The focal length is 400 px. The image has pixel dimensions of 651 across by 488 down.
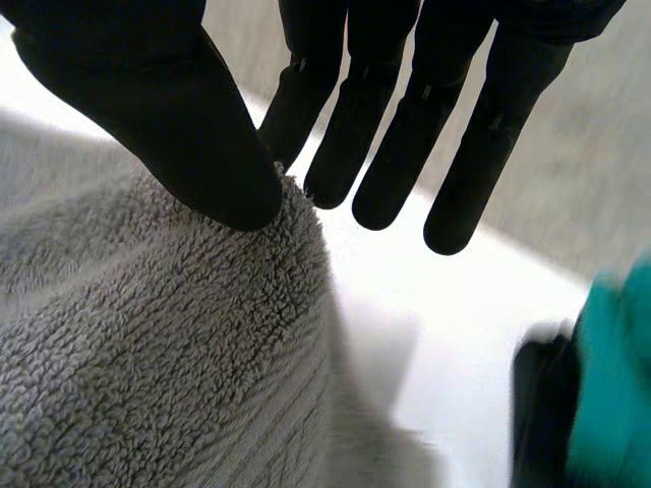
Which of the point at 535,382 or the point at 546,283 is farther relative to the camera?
the point at 546,283

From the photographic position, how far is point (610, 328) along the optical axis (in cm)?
22.6

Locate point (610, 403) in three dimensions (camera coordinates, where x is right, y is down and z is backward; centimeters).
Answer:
(12.0, 6.8, -16.5)

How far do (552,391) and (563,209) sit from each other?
308 mm

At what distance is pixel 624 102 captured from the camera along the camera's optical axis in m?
0.420

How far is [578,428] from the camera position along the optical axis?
0.520ft

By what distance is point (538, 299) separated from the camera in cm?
39.2

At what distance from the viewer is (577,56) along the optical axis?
42.4 cm

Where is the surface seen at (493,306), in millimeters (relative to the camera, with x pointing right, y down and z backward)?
(145, 56, -337)

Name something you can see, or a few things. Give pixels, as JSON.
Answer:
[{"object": "towel", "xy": [153, 355]}]

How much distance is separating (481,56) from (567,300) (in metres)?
0.289

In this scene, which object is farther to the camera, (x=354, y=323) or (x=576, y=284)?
(x=576, y=284)

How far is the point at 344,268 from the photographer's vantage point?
29.4 centimetres

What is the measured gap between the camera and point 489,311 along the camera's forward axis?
326mm

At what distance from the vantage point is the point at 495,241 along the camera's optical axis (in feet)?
1.639

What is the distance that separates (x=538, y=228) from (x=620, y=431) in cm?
38.3

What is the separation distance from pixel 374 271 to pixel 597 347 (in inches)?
5.76

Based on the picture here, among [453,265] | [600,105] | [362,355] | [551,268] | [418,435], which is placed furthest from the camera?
[551,268]
